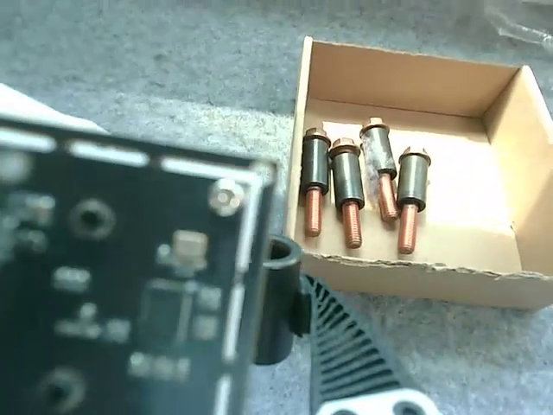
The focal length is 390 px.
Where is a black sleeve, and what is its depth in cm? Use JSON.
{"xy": [276, 307], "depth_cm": 10.8}
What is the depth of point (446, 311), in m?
0.219
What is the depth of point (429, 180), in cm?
26.7
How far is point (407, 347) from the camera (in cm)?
20.7
